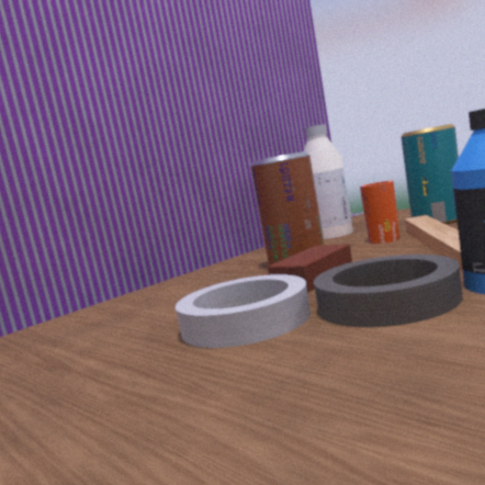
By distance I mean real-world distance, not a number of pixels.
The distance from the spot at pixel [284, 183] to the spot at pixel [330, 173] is 18.1 centimetres.
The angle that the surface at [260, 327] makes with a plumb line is 0°.
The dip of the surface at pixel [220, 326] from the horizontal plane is 90°.
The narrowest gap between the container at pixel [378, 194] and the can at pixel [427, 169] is 5.2 centimetres.
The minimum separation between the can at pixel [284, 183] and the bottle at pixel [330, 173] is 11.1 centimetres.
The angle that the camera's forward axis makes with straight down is 82°.
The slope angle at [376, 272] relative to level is 90°.
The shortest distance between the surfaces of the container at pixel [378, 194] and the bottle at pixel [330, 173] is 7.6 centimetres.
